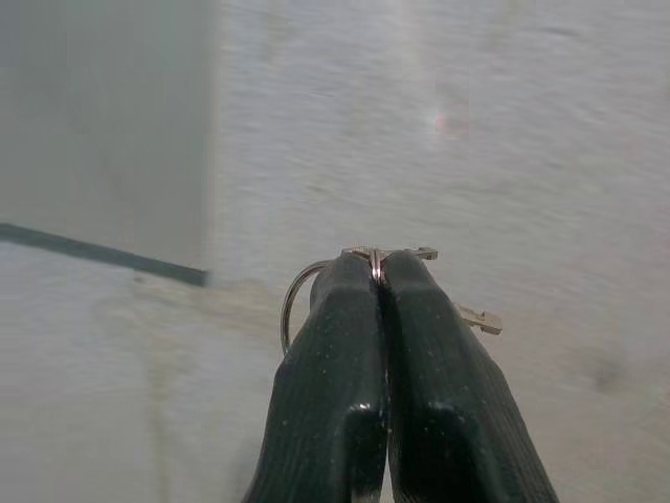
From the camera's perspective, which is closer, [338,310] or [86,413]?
[338,310]

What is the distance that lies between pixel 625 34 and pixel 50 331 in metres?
0.300

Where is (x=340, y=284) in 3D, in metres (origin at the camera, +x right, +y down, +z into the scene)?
(0.002, 0.007, 0.077)

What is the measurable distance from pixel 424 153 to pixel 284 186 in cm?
5.7

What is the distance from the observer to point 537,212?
158 mm

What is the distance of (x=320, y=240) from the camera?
0.182 meters

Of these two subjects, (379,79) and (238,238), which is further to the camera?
(238,238)

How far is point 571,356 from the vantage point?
0.178m

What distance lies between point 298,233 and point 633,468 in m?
0.184

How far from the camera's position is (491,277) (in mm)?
172

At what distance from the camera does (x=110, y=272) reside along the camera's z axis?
0.712ft

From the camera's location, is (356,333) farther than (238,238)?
No

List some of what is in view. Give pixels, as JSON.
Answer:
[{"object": "key ring", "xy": [298, 300]}]

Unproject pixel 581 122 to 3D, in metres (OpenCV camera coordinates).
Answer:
(0.084, -0.042, 0.143)

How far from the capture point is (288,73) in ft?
0.518

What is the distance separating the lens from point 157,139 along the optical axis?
0.178 m

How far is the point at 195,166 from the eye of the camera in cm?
18.0

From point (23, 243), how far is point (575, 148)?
0.257m
